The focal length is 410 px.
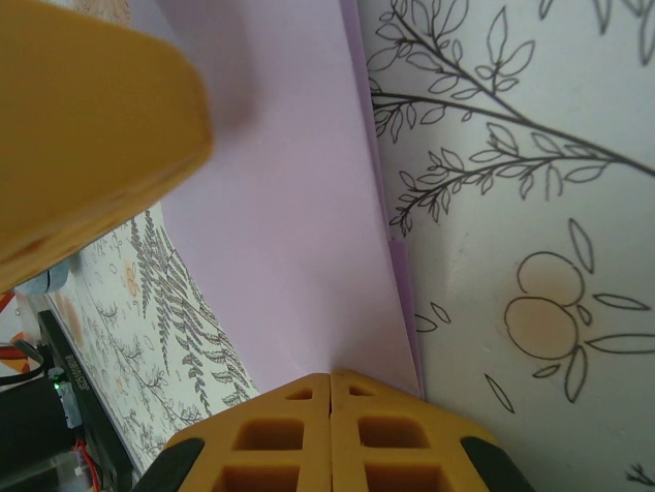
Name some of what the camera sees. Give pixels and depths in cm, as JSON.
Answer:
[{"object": "paper", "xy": [276, 204], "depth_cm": 9.5}]

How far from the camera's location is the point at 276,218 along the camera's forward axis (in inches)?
3.80

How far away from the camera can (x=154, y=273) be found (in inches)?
6.50

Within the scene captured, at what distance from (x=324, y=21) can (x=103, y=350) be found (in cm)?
25.7

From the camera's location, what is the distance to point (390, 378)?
0.083 meters

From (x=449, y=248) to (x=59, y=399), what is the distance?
0.358 metres

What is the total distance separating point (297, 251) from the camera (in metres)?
0.094

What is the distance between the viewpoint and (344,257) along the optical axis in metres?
0.084

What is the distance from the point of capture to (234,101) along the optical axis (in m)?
0.098

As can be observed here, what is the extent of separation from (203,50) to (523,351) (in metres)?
0.100

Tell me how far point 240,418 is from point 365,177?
0.048 m

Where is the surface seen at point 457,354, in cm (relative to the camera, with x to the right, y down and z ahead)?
(2.2, 1.9, 7.0)

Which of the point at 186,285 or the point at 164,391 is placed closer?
the point at 186,285

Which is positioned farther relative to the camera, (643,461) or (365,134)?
(365,134)

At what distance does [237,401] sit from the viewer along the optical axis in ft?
0.446

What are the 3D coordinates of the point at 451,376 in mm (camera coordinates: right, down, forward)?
(22, 23, 72)

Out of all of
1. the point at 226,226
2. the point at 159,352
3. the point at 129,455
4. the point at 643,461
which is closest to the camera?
the point at 643,461

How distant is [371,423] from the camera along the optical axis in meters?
0.072
